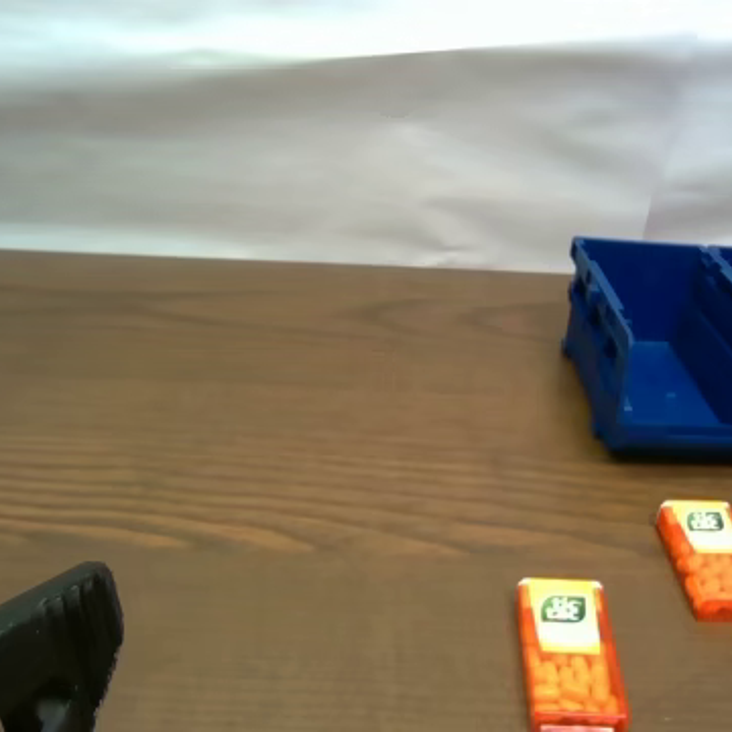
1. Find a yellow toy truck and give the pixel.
Yellow toy truck not visible
2. Locate an orange box and estimate the distance from the camera (centimetres).
[570, 651], 27.2 centimeters
